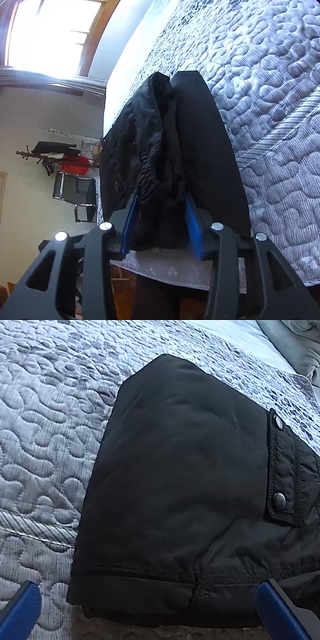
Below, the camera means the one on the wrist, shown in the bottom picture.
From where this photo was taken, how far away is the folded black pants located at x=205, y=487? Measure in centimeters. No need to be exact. 19
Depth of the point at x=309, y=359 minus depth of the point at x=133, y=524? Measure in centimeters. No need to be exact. 73
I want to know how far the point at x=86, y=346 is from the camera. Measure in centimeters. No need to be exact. 36
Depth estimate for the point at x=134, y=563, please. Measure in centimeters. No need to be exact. 16
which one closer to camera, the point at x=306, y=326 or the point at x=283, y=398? point at x=283, y=398
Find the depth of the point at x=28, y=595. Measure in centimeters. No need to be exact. 10
